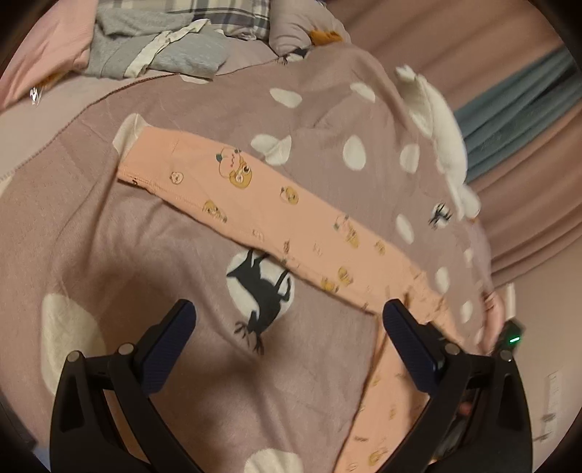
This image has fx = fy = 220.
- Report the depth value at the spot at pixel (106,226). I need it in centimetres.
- Its depth is about 13 cm.
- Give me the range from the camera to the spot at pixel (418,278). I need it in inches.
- About 16 in from the camera.
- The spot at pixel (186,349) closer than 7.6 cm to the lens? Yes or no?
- no
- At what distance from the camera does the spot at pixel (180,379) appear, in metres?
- I'd say 0.12 m.
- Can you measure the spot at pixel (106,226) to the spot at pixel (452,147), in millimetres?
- Approximately 791 mm.
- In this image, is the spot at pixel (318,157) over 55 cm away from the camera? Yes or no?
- no
